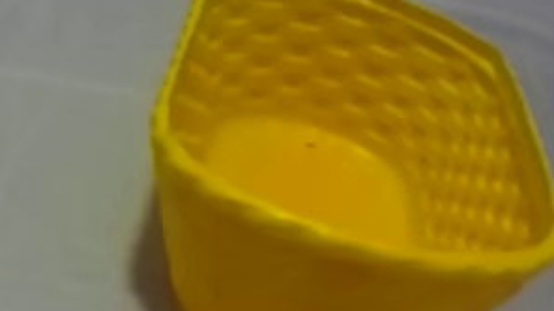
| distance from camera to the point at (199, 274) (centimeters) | 28.4 |
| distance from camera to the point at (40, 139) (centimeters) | 38.7 |
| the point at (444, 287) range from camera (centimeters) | 25.9 |
